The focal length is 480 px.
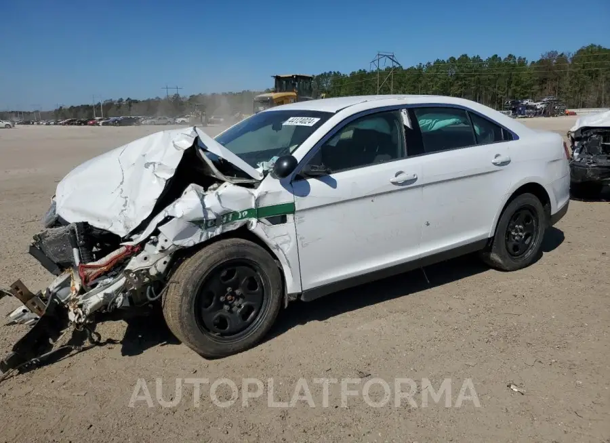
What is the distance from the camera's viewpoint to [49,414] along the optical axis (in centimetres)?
287

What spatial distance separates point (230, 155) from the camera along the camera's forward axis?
11.2 ft

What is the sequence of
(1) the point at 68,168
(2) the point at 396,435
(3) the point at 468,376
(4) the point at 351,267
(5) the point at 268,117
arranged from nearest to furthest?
(2) the point at 396,435
(3) the point at 468,376
(4) the point at 351,267
(5) the point at 268,117
(1) the point at 68,168

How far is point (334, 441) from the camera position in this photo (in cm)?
262

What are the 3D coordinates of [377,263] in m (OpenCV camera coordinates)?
(0.59, 0.35, 3.93)

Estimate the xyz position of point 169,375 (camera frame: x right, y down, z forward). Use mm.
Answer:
(-920, 1049, 3244)

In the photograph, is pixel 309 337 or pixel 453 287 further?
pixel 453 287

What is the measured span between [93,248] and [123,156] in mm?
744

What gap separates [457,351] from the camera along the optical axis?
3496 millimetres

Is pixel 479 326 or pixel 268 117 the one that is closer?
pixel 479 326

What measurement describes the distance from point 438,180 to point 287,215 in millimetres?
1468

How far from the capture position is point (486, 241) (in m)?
4.67

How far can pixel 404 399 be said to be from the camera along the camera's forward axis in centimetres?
296

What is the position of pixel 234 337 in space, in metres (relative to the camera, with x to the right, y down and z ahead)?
(-0.51, 0.84, 3.45)

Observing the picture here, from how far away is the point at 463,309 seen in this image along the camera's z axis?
13.7 ft

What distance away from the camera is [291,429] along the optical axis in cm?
272

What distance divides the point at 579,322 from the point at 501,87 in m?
79.8

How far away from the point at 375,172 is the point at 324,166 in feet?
1.47

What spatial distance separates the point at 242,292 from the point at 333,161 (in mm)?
1228

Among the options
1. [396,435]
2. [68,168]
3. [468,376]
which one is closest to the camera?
[396,435]

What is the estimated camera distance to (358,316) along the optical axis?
4051mm

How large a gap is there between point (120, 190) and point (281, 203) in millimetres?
1162
